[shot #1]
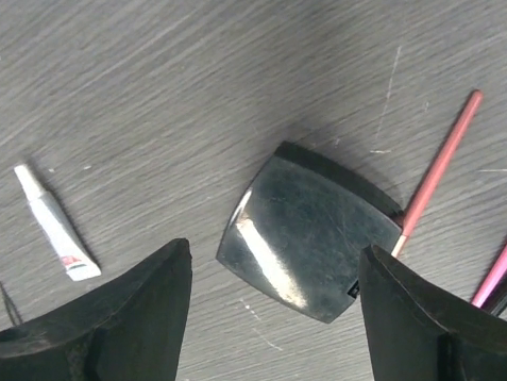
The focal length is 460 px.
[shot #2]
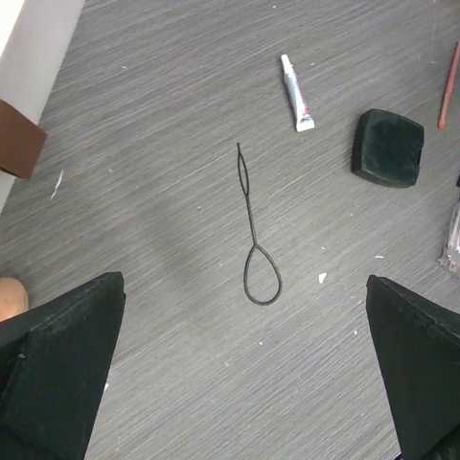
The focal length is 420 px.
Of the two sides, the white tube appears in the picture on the right.
